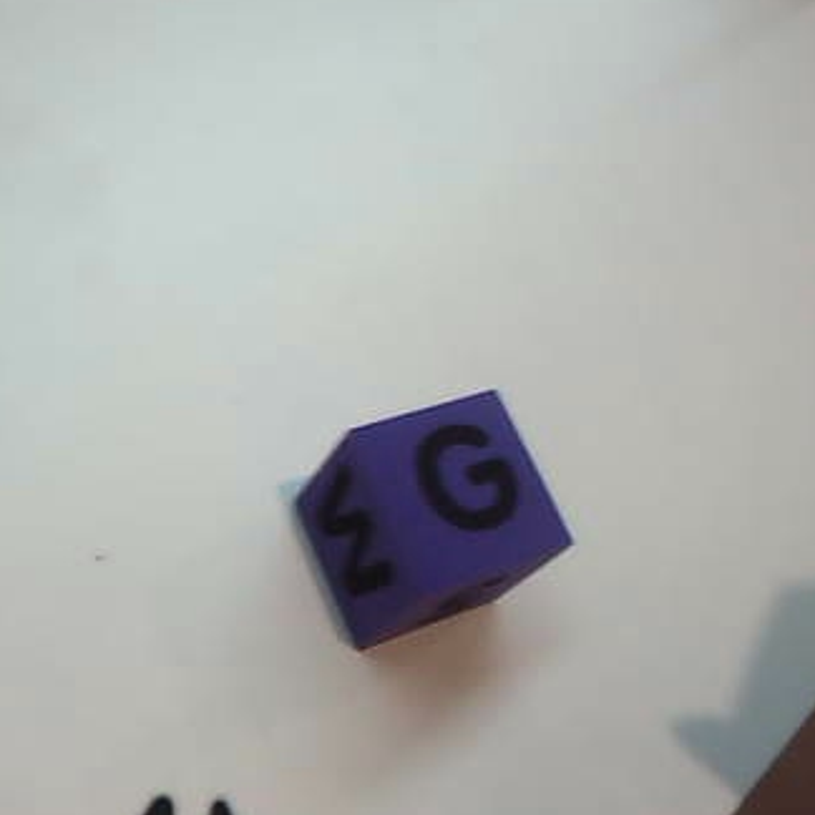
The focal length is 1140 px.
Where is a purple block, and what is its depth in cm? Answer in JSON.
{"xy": [431, 511], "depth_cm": 30.5}
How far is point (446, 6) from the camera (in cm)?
48.3
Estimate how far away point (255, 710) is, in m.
0.32
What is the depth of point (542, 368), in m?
0.41
